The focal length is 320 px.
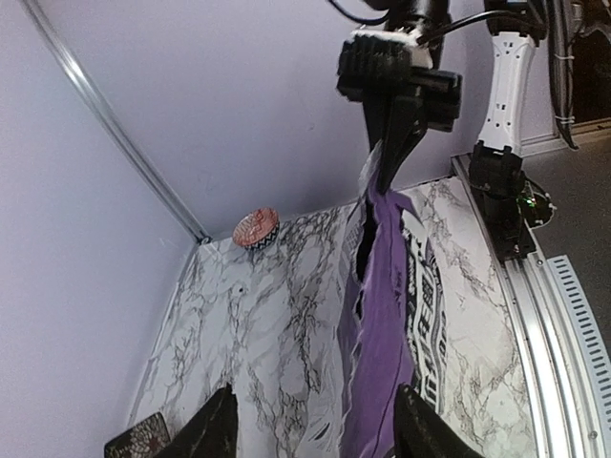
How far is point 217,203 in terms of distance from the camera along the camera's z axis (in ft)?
2.800

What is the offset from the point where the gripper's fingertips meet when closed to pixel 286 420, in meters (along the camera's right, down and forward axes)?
(-0.038, 0.224, 0.337)

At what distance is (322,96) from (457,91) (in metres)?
0.458

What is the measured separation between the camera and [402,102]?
0.222 metres

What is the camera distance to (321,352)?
493 mm

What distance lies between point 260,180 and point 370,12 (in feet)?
1.543

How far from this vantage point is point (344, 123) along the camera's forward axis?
0.662m

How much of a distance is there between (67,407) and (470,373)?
69.9 centimetres

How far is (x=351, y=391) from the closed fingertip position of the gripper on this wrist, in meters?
0.054

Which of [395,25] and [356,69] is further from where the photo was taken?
[395,25]

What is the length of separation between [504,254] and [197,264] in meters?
0.709

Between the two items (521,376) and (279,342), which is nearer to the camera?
(521,376)

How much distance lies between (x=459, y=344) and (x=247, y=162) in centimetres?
60.4

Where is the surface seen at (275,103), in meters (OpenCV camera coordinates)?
(-0.077, -0.281, 0.644)

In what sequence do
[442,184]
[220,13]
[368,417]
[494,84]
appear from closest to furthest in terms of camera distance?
[368,417]
[494,84]
[220,13]
[442,184]

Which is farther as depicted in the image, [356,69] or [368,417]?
[356,69]

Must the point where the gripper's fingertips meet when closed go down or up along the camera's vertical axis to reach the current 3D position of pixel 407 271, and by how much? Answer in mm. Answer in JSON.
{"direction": "up", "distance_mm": 27}

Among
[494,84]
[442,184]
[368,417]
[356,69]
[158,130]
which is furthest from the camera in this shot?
[158,130]

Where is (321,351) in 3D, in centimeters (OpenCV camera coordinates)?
(1.5, 18.5, 49.3)

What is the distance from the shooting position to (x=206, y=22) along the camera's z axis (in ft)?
1.713

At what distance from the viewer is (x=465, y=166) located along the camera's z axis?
650 mm

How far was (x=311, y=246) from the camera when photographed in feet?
2.222

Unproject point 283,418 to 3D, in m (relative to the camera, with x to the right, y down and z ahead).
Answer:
(-0.043, 0.277, 0.434)

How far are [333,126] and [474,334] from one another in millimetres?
497

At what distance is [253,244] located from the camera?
68.1cm

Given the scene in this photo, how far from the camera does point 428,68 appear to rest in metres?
0.219

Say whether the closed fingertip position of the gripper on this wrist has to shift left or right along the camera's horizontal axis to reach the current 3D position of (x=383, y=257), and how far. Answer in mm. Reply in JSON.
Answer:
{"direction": "right", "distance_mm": 46}
